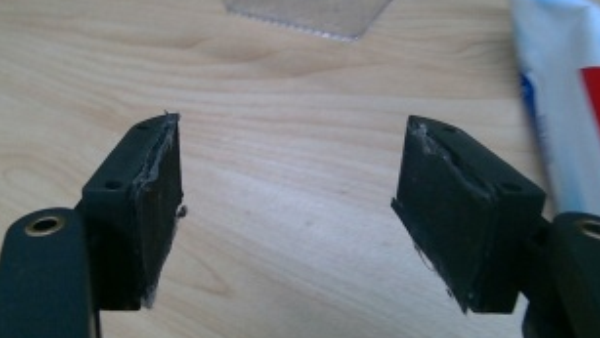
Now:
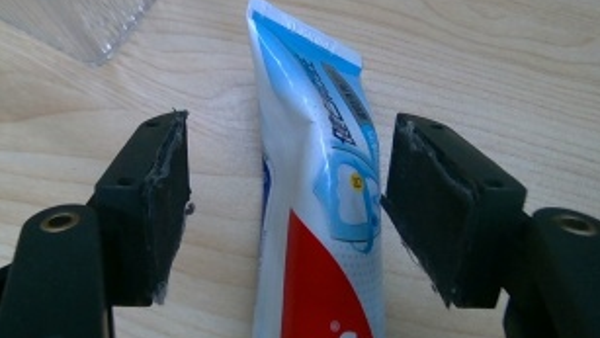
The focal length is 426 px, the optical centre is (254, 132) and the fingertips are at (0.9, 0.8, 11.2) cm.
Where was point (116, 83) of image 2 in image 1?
[371, 49]
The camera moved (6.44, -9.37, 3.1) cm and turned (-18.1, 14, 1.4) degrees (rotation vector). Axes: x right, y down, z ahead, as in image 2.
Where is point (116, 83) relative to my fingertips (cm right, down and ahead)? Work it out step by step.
Match in image 1: (371, 49)
Lens distortion: small
Corrected for the turn = (371, 49) rotated by (18.1, -14, -1.4) degrees = (267, -101)
Disparity in y = -101 − 83 = -184 px
Pixels from centre = -101 − 132 = -233 px
Depth = (focal length × move down − pixels from centre × move ahead) ÷ disparity = (426 × (-9.37) − (-233) × 3.1) ÷ (-184) = (-3991.62 − (-722.3)) ÷ (-184) = -3269.32 ÷ (-184) = 17.8 cm
Right of the camera = (x − centre x) × depth ÷ focal length = (116 − 254) × 17.8 ÷ 426 = -5.8 cm
Down from the camera = (y − centre y) × depth ÷ focal length = (83 − 132) × 17.8 ÷ 426 = -2.0 cm
From the fingertips = (right, down, depth) − fingertips = (-5.8, -2.0, 17.8) − (0.9, 0.8, 11.2) = (-6.7, -2.8, 6.6) cm
Would closing now pinch that exact spot? no
